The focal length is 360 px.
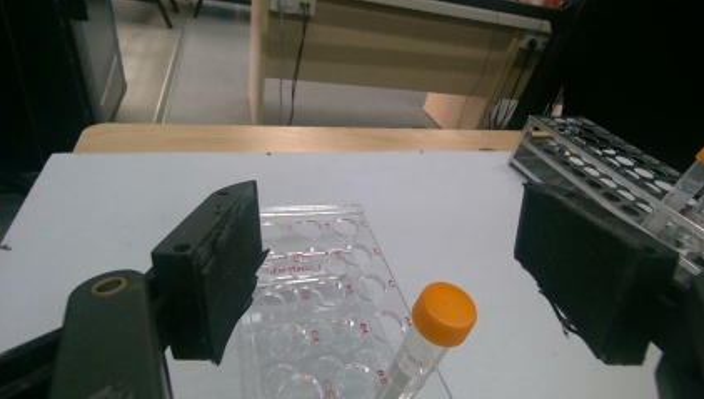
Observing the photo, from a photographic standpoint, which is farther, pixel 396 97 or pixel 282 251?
pixel 396 97

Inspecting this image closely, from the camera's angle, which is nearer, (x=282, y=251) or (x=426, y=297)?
(x=426, y=297)

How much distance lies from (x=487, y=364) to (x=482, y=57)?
5.413 feet

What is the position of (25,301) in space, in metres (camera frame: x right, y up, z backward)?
(-0.203, -0.063, -0.224)

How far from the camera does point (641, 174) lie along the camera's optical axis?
1.241ft

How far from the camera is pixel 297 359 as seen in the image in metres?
0.16

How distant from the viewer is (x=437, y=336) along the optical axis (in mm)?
123

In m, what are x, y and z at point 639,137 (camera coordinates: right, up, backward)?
(0.902, 0.194, -1.126)

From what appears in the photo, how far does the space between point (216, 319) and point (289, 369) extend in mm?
96

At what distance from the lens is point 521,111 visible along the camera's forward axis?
152.8 centimetres

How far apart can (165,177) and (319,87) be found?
2188mm

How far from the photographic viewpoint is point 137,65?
7.085 ft

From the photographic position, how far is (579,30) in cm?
132.0

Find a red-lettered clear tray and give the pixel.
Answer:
(321,274)

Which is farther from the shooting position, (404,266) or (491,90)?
(491,90)

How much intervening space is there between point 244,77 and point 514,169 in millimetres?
2183

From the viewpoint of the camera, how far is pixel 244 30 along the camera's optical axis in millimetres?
3130

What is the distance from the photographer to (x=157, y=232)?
0.29 m
